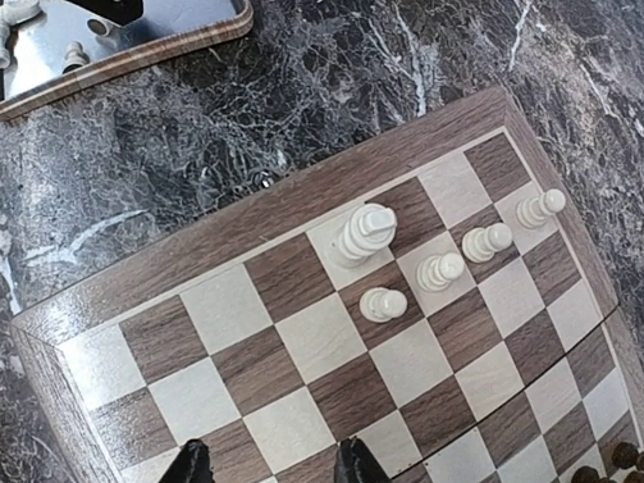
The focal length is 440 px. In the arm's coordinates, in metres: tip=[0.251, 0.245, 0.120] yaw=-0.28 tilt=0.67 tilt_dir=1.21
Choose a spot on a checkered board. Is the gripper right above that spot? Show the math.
Checkered board: at (259, 363)
Spot straight below the gripper: (262, 404)
Offset right in the picture ~ -0.001 m
Offset up in the picture ~ 0.018 m
Picture right, in the arm's axes = (cos(yaw), sin(yaw)) = (cos(-0.28), sin(-0.28)) = (0.961, -0.276)
Picture up, in the arm's axes = (-sin(yaw), cos(yaw)) = (0.276, 0.961)
Move = offset right * picture right + offset up * picture up = -0.001 * (0.961, -0.276) + 0.018 * (0.276, 0.961) = (0.004, 0.018) m
New position = tip + move = (0.251, 0.245) + (0.004, 0.018) = (0.255, 0.263) m
Length of the move = sqrt(0.004**2 + 0.018**2) = 0.018 m
Lined up (within 0.02 m)? 0.018 < 0.02, so yes
